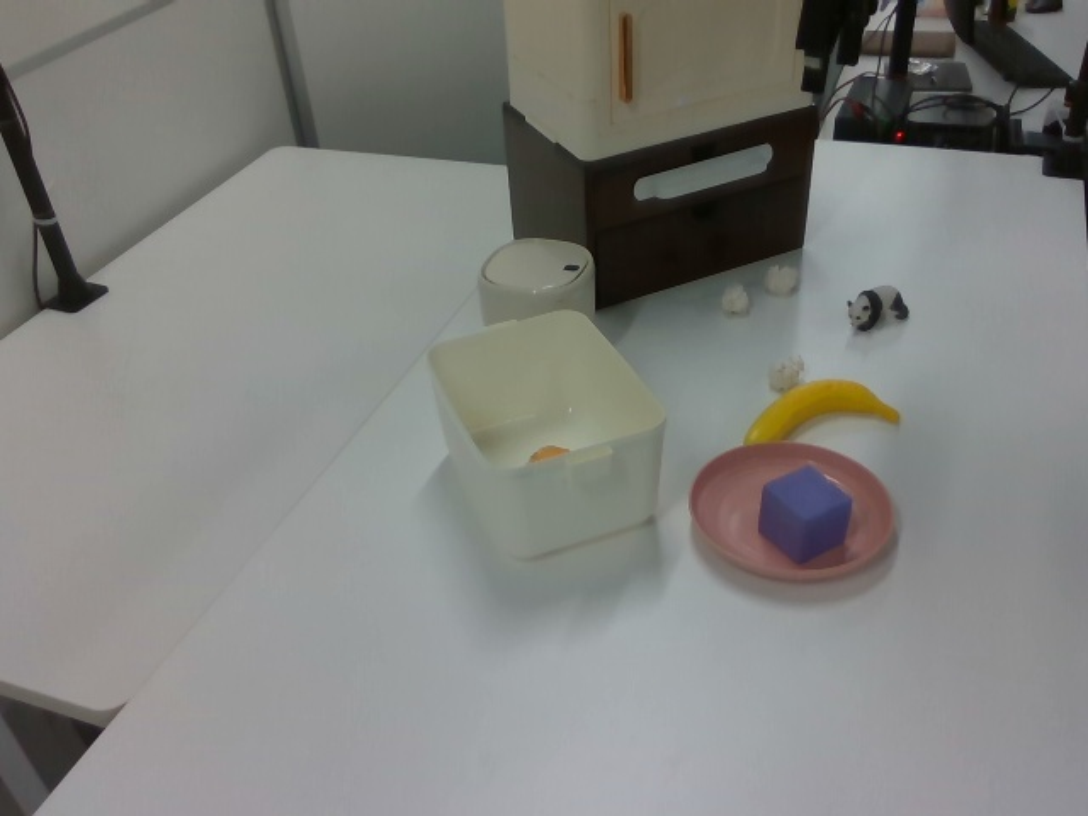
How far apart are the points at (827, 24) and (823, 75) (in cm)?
5.6
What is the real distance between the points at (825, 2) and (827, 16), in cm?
1.2
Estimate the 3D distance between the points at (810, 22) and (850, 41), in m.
0.125
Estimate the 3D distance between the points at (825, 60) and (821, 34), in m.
0.038
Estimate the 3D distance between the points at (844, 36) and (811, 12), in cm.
12.6
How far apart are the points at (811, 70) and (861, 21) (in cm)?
10.0
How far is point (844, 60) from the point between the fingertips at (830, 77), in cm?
4.4
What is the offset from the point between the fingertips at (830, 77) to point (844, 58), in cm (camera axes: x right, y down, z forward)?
2.1, -2.8, 2.7
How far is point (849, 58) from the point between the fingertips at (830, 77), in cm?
4.4
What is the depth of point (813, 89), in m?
0.989
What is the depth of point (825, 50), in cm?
96.2
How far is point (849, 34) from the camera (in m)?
1.042
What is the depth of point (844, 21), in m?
0.958
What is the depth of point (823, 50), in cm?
94.8
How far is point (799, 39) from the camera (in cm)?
95.3
